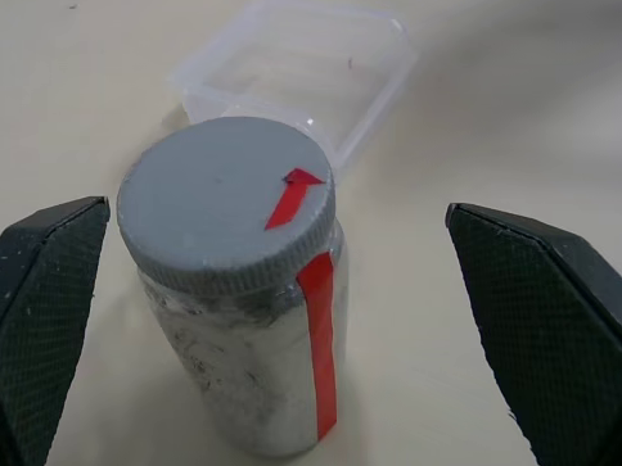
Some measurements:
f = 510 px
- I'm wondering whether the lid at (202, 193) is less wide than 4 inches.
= yes
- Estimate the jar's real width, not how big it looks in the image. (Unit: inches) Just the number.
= 2
